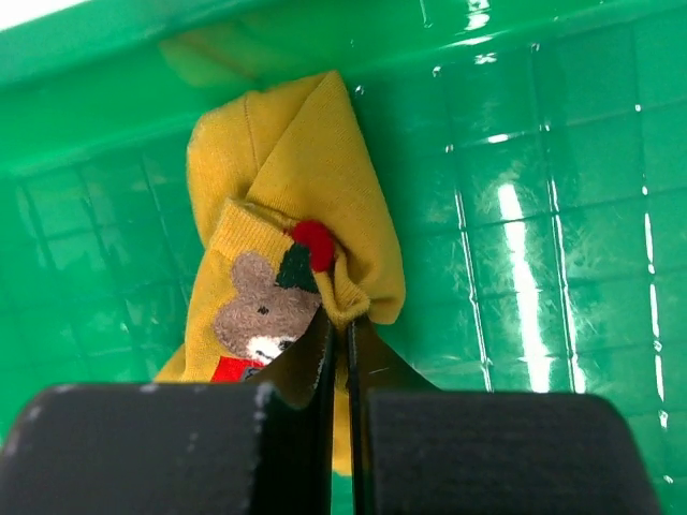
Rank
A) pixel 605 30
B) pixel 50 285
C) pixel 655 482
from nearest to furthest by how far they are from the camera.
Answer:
pixel 605 30 → pixel 655 482 → pixel 50 285

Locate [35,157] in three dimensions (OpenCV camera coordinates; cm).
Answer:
(-12.1, -4.0, 16.1)

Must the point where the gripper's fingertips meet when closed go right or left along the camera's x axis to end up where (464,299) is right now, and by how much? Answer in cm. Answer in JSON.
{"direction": "right", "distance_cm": 4.2}

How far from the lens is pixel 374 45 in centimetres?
12.8

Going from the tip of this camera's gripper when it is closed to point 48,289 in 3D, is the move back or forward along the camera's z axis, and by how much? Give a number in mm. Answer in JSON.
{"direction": "forward", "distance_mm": 27}

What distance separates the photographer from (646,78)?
12.8 centimetres

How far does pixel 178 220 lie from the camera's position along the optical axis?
16.0 centimetres

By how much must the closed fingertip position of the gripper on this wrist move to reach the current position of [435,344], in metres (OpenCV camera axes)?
(0.033, 0.015, 0.005)

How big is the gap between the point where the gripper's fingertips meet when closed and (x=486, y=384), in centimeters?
6.0

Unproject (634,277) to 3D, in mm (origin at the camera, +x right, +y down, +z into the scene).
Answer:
(96, 6, 139)

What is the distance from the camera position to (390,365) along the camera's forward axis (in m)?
0.09

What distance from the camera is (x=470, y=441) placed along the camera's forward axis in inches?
1.26

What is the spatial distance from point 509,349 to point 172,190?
0.452 ft

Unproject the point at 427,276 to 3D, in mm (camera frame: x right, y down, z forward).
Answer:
(28, 6, 151)

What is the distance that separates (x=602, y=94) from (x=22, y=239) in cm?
22.5

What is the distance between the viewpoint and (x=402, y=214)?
0.15m

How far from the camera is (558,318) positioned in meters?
0.15

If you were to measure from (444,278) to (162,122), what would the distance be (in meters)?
0.12

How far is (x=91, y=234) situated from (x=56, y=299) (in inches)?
1.43

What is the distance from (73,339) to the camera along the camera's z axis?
0.590 feet

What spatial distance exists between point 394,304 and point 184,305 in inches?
3.35

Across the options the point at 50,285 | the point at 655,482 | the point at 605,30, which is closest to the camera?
the point at 605,30

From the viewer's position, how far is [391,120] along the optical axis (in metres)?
0.14

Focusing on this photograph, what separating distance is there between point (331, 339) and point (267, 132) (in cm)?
7.1

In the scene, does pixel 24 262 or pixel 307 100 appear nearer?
pixel 307 100

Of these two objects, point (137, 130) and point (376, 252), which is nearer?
point (376, 252)

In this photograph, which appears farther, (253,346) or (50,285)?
(50,285)
